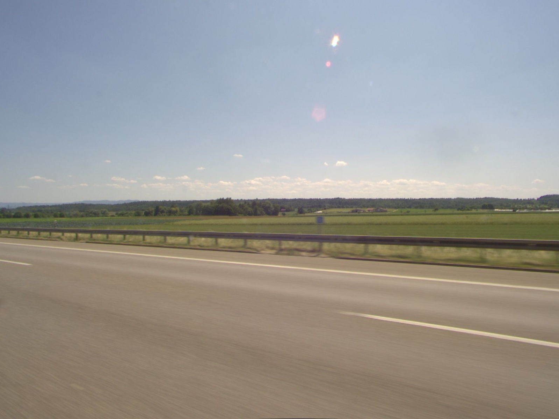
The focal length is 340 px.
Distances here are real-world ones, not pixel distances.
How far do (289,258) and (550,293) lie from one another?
8.19m

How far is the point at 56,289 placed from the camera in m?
7.67

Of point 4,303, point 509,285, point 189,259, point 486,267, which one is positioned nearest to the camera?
point 4,303

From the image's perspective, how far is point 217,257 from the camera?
13.8 m

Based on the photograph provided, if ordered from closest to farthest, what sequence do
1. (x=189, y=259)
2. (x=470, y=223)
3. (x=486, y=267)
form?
(x=486, y=267) < (x=189, y=259) < (x=470, y=223)

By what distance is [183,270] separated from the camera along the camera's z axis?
10396 mm

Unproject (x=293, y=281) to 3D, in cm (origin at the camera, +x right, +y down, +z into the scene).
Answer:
(35, 170, 839)

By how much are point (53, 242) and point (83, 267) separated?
558 inches

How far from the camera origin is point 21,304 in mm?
6304

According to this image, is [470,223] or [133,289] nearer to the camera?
[133,289]

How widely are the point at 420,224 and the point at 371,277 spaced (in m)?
59.6

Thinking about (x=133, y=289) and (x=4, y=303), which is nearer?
(x=4, y=303)

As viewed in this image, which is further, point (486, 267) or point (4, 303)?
point (486, 267)

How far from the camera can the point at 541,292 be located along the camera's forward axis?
680 centimetres

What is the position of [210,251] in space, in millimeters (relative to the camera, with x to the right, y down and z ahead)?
(-3270, 1902, 16455)

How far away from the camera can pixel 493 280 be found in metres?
8.19

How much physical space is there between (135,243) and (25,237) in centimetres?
1460

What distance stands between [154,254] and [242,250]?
3765 mm

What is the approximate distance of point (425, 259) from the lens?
1108 centimetres

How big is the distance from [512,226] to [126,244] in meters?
54.1

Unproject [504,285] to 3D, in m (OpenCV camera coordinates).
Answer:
(5.12, 1.66, 7.53)

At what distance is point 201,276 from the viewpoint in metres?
9.27

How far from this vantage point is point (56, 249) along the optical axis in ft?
59.0
